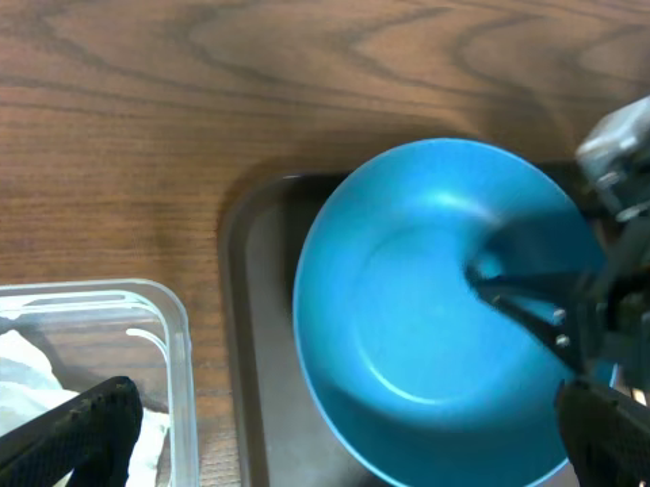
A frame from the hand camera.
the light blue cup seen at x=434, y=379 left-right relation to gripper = right
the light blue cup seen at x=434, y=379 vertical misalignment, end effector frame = down 13 centimeters
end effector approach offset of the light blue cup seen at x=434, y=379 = 15 centimeters
